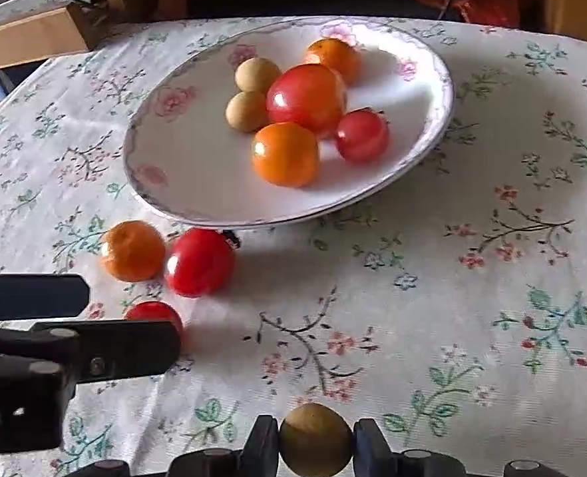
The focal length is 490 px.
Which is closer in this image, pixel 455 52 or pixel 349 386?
pixel 349 386

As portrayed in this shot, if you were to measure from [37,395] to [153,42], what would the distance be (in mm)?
408

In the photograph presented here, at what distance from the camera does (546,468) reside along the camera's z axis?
79 mm

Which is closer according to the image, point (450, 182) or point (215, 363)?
point (215, 363)

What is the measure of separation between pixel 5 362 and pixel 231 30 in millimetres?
375

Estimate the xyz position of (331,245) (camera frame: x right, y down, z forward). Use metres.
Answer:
(0.018, 0.003, 0.237)

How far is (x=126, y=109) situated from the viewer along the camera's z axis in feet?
1.183

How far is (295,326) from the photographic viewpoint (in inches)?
8.51

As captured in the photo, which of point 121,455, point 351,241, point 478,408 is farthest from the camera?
point 351,241

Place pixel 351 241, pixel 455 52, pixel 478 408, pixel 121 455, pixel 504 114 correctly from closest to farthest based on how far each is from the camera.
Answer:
pixel 478 408
pixel 121 455
pixel 351 241
pixel 504 114
pixel 455 52

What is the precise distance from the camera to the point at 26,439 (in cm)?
9.1

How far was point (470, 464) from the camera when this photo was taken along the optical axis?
160 mm

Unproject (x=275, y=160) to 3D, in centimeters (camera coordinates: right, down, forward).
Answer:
(-0.9, -3.8, 24.0)

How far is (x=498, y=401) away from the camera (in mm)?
172

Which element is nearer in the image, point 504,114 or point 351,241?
point 351,241

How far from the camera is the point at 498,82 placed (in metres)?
0.288

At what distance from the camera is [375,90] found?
29.0 centimetres

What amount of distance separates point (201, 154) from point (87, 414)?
0.523 ft

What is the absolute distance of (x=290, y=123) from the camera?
0.245 m

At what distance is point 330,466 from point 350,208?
145 mm

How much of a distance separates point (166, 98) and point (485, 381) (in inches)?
9.82

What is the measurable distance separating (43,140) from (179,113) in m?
0.139

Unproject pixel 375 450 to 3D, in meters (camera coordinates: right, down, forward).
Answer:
(0.019, 0.048, 0.105)
